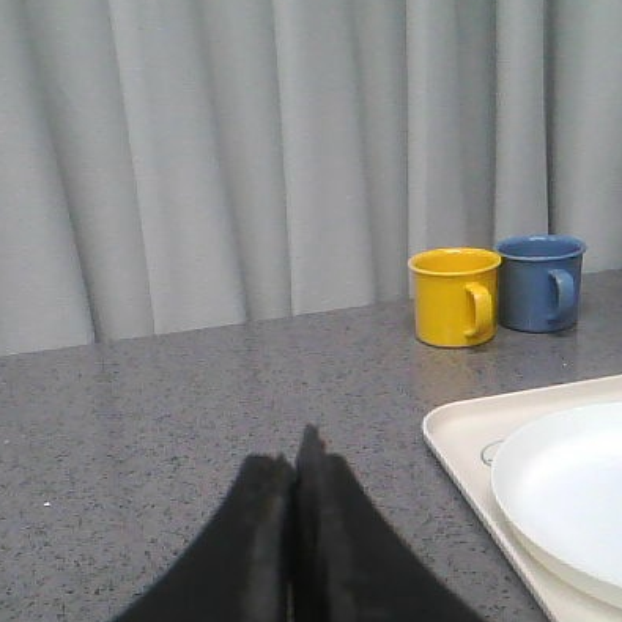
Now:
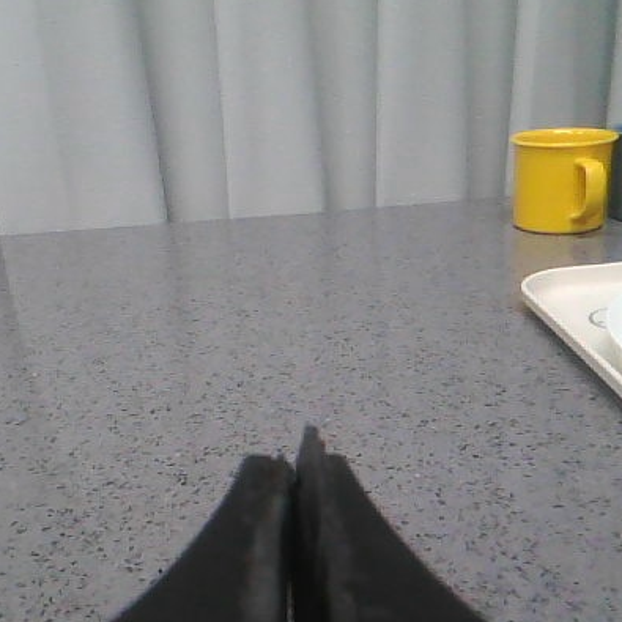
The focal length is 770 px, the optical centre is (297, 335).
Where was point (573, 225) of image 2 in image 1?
[468, 340]
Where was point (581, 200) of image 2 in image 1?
[473, 320]
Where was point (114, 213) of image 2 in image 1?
[42, 336]
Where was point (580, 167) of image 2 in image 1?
[469, 292]
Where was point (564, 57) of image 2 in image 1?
[452, 176]
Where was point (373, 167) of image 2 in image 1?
[288, 278]
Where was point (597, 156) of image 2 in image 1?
[483, 282]
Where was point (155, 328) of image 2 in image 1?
[92, 483]
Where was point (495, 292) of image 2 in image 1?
[401, 422]
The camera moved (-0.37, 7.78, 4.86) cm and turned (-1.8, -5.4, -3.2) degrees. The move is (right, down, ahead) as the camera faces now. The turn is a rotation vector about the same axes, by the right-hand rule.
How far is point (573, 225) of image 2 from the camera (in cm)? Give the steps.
Same point in image 1: (468, 340)
Lens distortion: small
Without the rotation = (468, 340) rotated by (1.8, 5.4, 3.2) degrees = (546, 327)
Parallax in y = 327 − 225 = 102 px
Pixels from centre = 327 − 335 = -8 px
Depth = (focal length × move down − pixels from centre × move ahead) ÷ parallax = (770 × 7.78 − (-8) × 4.86) ÷ 102 = (5990.6 − (-38.88)) ÷ 102 = 6029.48 ÷ 102 = 59.1 cm
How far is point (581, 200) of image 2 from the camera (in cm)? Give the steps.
Same point in image 1: (473, 320)
Lens distortion: small
Without the rotation = (473, 320) rotated by (1.8, 5.4, 3.2) degrees = (553, 307)
Parallax in y = 307 − 200 = 107 px
Pixels from centre = 307 − 335 = -28 px
Depth = (focal length × move down − pixels from centre × move ahead) ÷ parallax = (770 × 7.78 − (-28) × 4.86) ÷ 107 = (5990.6 − (-136.08)) ÷ 107 = 6126.68 ÷ 107 = 57.3 cm
